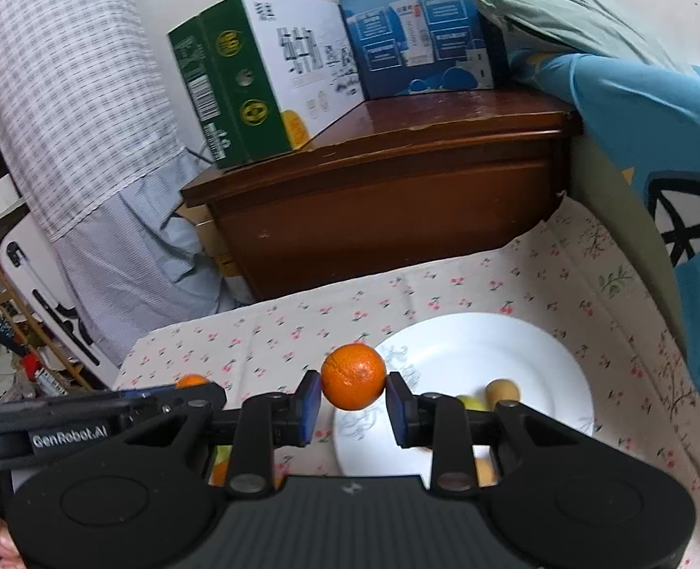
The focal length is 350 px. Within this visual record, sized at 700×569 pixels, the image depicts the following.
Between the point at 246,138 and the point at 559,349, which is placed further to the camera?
the point at 246,138

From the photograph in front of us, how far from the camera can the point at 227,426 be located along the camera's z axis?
0.09 m

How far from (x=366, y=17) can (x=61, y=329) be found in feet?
3.20

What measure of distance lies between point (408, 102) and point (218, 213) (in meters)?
0.32

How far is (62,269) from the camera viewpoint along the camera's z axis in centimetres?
59.0

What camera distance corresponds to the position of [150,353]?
0.43m

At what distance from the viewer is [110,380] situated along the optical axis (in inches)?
31.76

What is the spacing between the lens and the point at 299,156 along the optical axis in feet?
1.20

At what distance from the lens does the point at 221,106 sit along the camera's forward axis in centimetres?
34.7

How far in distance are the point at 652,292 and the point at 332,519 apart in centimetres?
27.3

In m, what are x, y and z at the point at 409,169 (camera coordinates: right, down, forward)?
(0.065, -0.127, 0.370)

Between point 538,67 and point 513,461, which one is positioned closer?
point 513,461

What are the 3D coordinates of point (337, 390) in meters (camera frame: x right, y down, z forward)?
(-0.005, 0.043, 0.138)

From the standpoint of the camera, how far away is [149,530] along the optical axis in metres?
0.04

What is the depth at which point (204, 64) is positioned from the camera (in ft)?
1.03

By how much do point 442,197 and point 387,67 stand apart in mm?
302

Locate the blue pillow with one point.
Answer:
(640, 135)

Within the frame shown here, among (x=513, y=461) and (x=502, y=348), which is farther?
(x=502, y=348)
